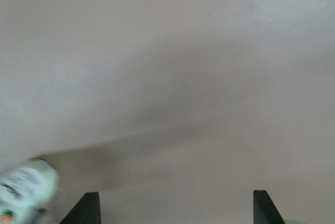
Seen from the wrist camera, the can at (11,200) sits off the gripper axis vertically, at 0.10 m down.
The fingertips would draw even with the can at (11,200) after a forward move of 0.18 m.
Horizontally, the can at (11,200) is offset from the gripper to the left.
